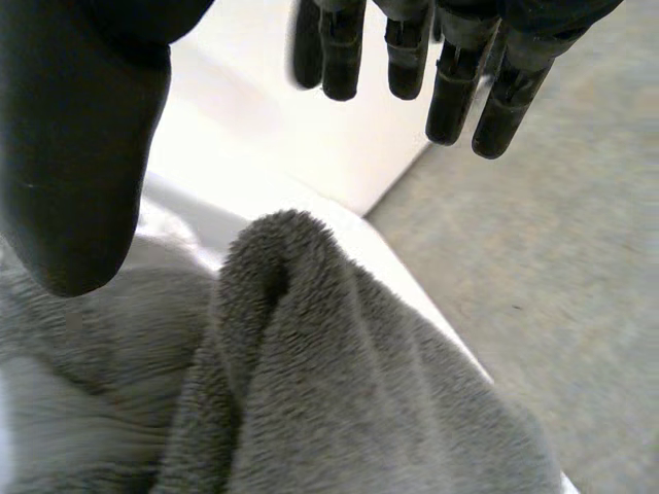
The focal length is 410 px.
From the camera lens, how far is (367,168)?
795 mm

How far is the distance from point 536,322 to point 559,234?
5.44 inches

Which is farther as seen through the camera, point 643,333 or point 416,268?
point 416,268

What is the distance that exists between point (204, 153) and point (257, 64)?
14.9 centimetres

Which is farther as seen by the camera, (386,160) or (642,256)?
(386,160)

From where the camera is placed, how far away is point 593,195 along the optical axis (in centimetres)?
59.2

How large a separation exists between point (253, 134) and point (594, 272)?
0.540 m

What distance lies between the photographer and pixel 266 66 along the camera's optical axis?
22.83 inches

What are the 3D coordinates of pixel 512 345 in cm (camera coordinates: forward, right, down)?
(60.6, 28.0, 15.3)

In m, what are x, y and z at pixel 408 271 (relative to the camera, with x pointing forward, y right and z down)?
(0.777, 0.158, 0.053)

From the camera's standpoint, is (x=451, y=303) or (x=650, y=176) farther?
(x=451, y=303)

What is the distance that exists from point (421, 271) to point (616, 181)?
1.085 ft

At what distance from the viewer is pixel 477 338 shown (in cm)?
64.6

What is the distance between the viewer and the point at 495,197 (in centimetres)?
69.9

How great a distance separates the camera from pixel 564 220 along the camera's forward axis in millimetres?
610

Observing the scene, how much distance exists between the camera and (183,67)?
0.537m

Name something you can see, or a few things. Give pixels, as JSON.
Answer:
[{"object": "towel", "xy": [340, 402]}]

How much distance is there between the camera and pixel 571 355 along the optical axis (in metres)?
0.550
